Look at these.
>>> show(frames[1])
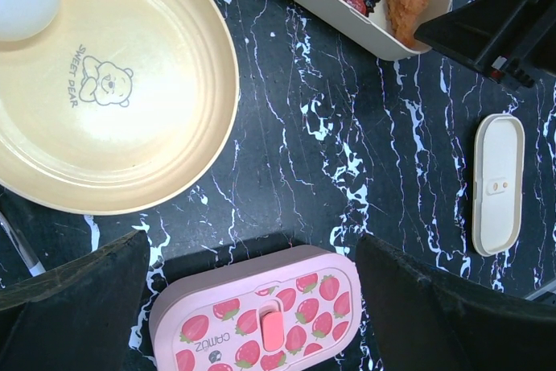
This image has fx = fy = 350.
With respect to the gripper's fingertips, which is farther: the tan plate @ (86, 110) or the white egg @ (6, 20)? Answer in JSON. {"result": "white egg"}
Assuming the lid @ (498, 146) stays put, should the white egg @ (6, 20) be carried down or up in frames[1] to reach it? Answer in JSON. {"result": "down"}
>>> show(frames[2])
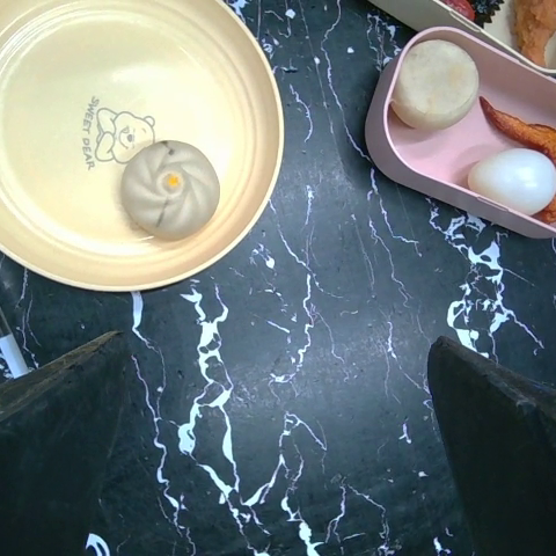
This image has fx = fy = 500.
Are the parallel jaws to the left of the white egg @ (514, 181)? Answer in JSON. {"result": true}
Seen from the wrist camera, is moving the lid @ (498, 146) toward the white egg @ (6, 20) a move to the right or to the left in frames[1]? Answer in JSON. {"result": "left"}
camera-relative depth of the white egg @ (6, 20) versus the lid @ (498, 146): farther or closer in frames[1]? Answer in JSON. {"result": "closer"}
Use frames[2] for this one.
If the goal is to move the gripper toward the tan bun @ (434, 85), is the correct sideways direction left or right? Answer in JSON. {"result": "right"}
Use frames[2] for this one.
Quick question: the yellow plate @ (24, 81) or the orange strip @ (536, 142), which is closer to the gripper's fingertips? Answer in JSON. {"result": "yellow plate"}
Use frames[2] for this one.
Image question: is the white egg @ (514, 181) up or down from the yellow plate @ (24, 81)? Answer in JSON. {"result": "down"}
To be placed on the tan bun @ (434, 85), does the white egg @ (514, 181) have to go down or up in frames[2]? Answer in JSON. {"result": "up"}
